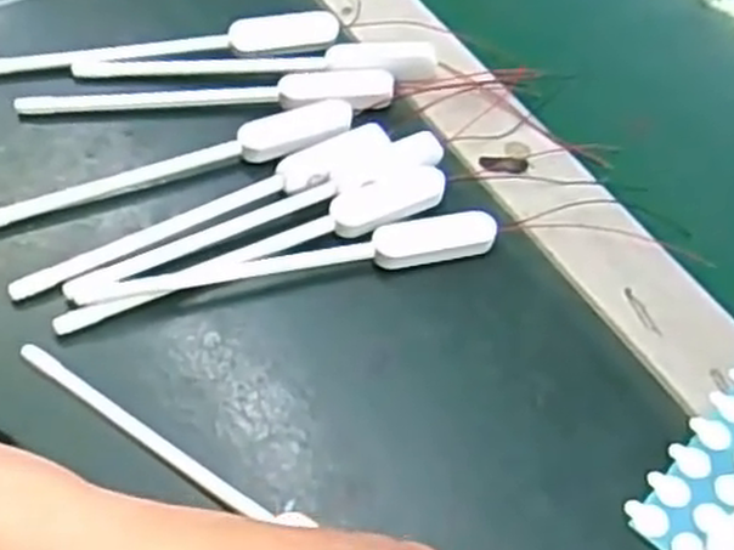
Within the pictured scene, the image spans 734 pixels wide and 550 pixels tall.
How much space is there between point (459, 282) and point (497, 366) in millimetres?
37

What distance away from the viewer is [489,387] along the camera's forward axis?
316mm

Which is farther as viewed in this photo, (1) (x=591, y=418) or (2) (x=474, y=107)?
(2) (x=474, y=107)

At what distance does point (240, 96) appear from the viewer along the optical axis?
382mm

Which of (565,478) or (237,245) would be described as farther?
(237,245)

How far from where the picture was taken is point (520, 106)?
0.393m

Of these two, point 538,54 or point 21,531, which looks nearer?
point 21,531

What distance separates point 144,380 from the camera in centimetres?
31.0

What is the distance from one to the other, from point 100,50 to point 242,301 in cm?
13.1

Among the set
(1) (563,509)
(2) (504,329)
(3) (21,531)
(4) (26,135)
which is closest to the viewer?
(3) (21,531)

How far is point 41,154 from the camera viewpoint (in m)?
0.358

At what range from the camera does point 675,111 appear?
0.403 meters

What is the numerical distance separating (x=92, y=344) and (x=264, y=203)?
79 millimetres

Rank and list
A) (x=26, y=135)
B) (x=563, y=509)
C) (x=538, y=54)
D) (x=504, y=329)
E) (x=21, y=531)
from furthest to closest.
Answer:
1. (x=538, y=54)
2. (x=26, y=135)
3. (x=504, y=329)
4. (x=563, y=509)
5. (x=21, y=531)

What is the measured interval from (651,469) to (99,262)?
19.4cm

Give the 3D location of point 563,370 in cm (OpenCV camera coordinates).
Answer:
(6.5, 3.2, 32.2)

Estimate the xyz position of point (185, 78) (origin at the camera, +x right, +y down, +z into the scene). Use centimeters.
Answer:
(-7.3, -7.9, 38.7)

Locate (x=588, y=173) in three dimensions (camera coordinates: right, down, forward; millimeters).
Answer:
(87, -40, 379)

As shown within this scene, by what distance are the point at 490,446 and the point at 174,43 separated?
209 millimetres

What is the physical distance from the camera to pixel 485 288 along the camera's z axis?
13.37 inches

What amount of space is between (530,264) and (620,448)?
7.6 cm

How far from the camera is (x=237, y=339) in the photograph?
1.060 feet

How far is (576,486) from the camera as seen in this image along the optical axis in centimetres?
29.7
